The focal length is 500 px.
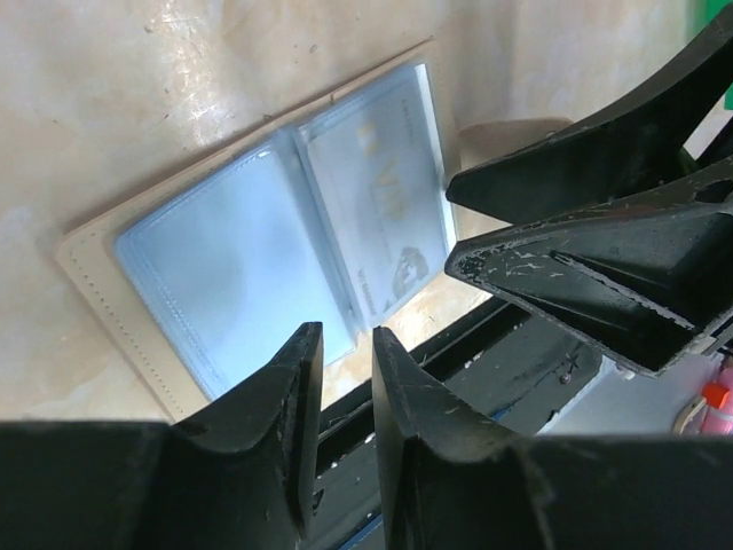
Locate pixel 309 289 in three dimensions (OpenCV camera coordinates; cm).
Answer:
(-2.2, 0.6, 19.3)

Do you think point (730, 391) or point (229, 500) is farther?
point (730, 391)

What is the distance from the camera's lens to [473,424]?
7.8cm

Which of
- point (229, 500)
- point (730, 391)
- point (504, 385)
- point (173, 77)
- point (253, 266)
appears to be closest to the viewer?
point (229, 500)

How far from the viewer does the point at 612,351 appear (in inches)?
6.87

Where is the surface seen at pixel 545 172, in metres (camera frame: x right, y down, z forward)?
(0.074, -0.042, 0.207)

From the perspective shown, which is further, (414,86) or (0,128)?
(414,86)

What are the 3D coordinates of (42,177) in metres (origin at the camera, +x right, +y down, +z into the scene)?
(-0.087, -0.026, 0.128)

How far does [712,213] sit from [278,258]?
137 mm

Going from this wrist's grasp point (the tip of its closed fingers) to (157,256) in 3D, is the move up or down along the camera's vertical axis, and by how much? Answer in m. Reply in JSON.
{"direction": "up", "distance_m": 0.025}

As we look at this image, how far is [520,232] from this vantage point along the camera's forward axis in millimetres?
166

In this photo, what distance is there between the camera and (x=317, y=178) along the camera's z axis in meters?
0.176

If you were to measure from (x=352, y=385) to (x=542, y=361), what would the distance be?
0.571 ft

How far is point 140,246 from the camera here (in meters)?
0.148

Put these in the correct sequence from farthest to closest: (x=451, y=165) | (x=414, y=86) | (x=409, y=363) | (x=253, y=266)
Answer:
(x=451, y=165)
(x=414, y=86)
(x=253, y=266)
(x=409, y=363)

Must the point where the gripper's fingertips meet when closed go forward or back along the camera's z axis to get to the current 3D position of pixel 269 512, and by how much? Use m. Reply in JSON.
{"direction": "back", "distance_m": 0.076}

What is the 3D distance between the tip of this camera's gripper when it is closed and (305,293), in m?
0.048

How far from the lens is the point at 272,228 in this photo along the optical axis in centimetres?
17.2

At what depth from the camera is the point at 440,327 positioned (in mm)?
270

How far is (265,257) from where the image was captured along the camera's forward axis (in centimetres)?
17.5

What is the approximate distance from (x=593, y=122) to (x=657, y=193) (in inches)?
2.27

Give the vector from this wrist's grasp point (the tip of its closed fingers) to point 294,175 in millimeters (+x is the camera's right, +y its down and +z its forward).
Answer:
(-18, -54, 24)

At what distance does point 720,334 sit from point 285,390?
0.151 metres

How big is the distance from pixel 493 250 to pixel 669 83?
0.093 metres

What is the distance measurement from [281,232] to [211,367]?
5.6 cm

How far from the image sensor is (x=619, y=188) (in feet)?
0.680

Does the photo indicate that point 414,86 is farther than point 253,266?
Yes
